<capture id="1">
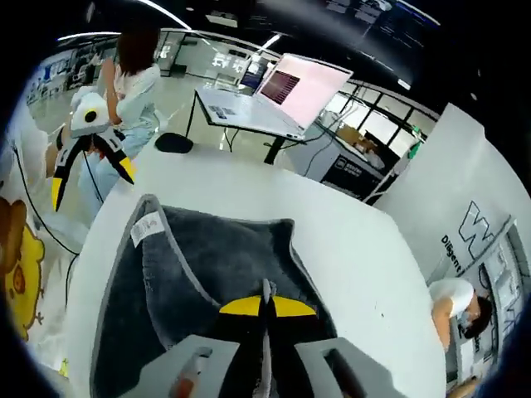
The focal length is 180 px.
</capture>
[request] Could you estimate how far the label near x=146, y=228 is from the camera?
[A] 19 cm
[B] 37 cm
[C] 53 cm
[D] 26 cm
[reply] [A] 19 cm
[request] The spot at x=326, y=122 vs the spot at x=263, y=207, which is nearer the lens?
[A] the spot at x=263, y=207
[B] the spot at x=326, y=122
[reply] [A] the spot at x=263, y=207
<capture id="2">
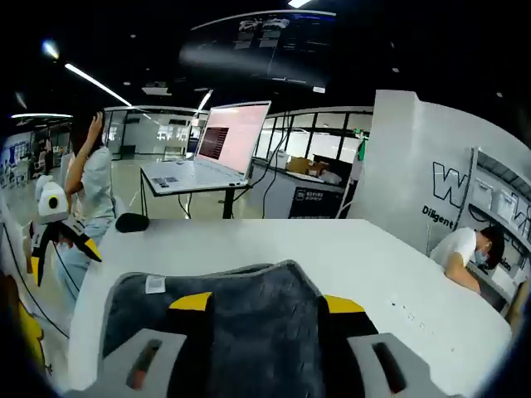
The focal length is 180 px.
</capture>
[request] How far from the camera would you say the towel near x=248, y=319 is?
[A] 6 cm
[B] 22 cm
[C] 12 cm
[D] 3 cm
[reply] [B] 22 cm
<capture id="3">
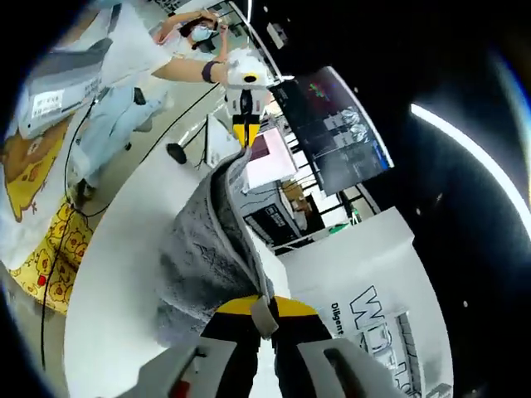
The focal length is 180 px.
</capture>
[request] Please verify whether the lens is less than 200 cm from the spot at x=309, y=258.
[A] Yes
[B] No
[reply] [B] No
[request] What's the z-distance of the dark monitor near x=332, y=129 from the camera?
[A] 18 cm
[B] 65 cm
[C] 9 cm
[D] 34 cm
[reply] [B] 65 cm
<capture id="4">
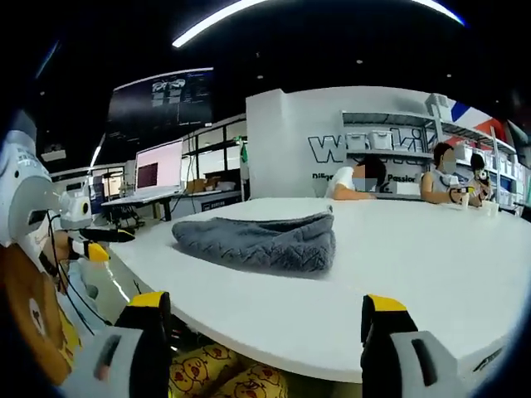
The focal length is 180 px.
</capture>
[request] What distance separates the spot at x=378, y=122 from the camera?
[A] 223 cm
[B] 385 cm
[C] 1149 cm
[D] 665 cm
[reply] [A] 223 cm
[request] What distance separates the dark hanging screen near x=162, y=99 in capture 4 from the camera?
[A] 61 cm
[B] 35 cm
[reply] [A] 61 cm
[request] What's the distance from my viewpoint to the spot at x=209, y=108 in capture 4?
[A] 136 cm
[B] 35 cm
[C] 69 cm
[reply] [C] 69 cm
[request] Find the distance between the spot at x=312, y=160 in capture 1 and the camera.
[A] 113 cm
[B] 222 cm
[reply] [B] 222 cm
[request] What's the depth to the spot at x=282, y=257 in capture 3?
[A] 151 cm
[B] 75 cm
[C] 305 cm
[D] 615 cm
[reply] [C] 305 cm
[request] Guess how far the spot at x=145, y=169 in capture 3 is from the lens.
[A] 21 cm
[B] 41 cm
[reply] [B] 41 cm
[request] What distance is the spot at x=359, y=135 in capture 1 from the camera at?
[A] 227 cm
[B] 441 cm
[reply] [A] 227 cm
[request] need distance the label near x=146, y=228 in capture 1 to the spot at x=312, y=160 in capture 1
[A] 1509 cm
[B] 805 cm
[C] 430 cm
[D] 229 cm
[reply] [D] 229 cm
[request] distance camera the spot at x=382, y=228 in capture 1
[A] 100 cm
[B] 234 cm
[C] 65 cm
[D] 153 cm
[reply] [C] 65 cm
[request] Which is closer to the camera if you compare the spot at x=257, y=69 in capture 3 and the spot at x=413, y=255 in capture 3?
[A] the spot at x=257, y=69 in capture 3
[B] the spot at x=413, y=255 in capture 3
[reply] [A] the spot at x=257, y=69 in capture 3
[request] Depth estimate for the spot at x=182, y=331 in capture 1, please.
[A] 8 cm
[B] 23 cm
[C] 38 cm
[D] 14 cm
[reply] [D] 14 cm
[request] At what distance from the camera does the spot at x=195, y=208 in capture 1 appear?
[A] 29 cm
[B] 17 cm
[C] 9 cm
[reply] [A] 29 cm
